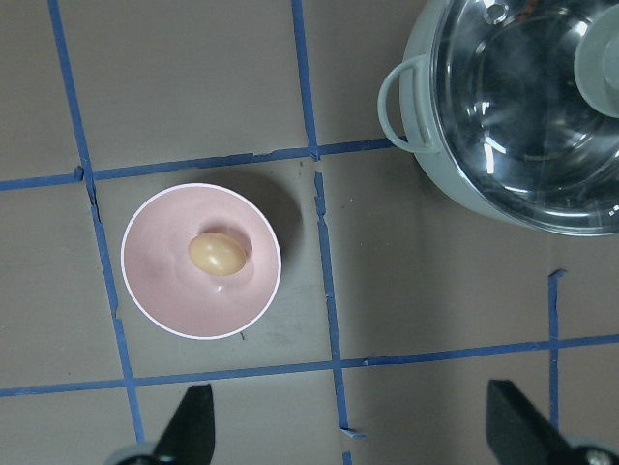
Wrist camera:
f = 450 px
Put a dot at the midpoint of the egg at <216, 252> and the lid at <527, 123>: is the egg at <216, 252> to the dot's left or right? Answer in JSON.
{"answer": "left"}
Suppose the image is a map with north at the top. Is the egg at <216, 252> north of the lid? Answer in JSON.
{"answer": "no"}
If you had to point to where the egg at <216, 252> is, would you point left or right of centre? Answer in JSON.
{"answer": "left"}
Suppose the lid moved straight down the image without any sideways drift. Would it end up in the left half of the frame? Answer in JSON.
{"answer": "no"}
